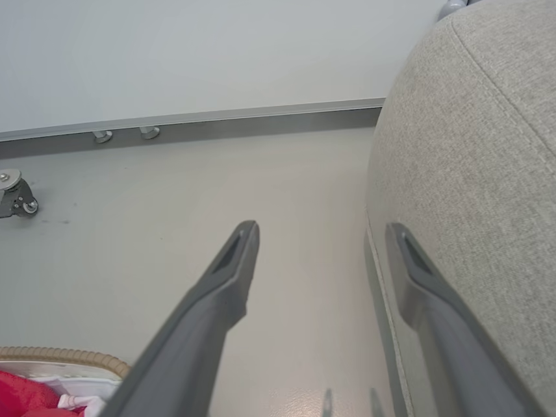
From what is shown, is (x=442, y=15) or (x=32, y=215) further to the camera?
(x=32, y=215)

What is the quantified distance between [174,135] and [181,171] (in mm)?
116

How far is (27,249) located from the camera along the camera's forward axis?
1.846 ft

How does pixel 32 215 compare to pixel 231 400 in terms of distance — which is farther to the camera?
pixel 32 215

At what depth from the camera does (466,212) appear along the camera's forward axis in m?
0.15

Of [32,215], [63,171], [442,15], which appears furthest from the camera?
[63,171]

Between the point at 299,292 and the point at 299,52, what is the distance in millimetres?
372

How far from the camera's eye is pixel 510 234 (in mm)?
130

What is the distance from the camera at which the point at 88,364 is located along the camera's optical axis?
28.3 centimetres

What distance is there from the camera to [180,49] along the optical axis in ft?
1.66

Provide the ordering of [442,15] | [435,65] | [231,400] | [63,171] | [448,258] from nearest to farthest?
[448,258], [435,65], [231,400], [442,15], [63,171]

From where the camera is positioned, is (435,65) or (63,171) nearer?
(435,65)

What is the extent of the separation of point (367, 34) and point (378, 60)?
0.162ft

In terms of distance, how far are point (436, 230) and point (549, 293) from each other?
0.231 feet

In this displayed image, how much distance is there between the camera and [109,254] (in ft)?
1.74

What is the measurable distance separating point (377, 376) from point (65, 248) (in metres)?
0.52

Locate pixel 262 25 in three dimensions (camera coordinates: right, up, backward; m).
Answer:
(-0.022, 0.274, -0.474)

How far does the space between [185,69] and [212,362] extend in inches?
21.54

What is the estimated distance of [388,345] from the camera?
38.3 cm

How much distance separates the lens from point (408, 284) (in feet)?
0.26

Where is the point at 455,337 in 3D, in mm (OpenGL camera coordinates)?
(38, -27, -64)

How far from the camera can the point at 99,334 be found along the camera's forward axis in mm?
454

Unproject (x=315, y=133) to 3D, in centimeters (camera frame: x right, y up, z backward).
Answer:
(7.7, 15.1, -63.9)
